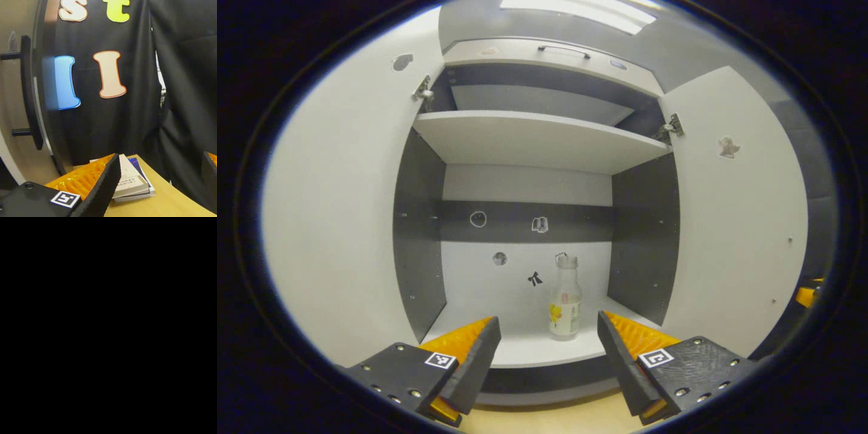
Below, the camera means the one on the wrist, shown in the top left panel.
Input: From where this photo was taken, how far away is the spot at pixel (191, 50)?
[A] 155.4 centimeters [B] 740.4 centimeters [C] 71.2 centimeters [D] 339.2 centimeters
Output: C
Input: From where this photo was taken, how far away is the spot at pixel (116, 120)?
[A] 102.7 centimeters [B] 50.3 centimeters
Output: A
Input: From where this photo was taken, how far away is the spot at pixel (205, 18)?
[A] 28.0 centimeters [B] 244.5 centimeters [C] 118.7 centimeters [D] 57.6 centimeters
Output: D
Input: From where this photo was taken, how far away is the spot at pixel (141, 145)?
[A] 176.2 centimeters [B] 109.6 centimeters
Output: B
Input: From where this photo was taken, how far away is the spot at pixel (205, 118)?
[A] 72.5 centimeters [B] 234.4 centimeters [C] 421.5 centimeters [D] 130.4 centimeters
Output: A
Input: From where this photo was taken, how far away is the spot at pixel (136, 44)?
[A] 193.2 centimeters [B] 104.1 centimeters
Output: B
